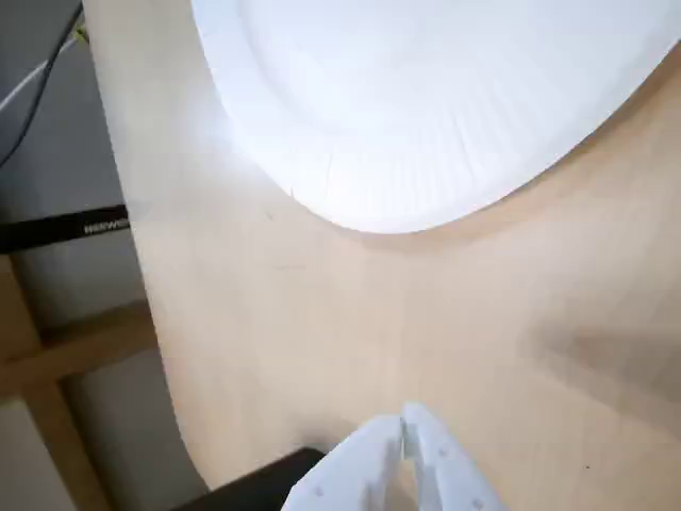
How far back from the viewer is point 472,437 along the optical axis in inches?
5.53
